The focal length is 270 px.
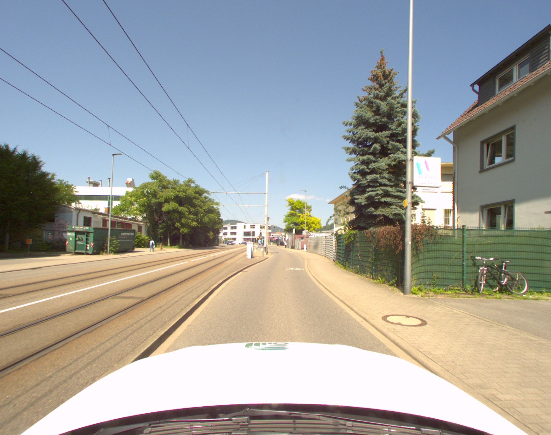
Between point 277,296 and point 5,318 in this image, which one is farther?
point 277,296

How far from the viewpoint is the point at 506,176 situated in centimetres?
1192

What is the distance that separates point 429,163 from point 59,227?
3240cm

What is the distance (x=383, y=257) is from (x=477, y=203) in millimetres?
7356

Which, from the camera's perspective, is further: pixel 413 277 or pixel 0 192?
pixel 0 192

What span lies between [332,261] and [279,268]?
5.82 metres

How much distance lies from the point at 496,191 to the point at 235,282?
1193cm

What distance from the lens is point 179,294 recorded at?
664 centimetres

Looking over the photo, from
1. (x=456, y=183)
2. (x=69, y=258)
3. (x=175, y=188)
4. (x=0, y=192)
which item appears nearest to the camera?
(x=456, y=183)

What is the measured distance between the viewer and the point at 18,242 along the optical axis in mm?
23064

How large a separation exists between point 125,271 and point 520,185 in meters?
16.5

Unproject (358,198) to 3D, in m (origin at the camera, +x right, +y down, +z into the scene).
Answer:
(4.66, -1.03, 15.51)

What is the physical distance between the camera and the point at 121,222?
36149mm

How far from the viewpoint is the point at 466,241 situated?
7.85 metres

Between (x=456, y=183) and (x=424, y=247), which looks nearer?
(x=424, y=247)

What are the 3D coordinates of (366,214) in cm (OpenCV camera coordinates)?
(519, -9, 1568)

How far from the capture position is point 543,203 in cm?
1031

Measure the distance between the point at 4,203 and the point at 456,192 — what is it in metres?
33.2

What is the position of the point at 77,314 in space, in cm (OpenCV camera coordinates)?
(-363, 175, 460)

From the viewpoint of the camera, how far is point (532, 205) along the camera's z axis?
10696mm

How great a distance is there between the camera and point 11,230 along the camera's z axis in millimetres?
22429

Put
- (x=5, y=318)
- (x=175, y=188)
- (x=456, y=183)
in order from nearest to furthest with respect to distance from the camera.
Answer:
(x=5, y=318)
(x=456, y=183)
(x=175, y=188)

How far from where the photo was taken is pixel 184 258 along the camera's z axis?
63.5ft
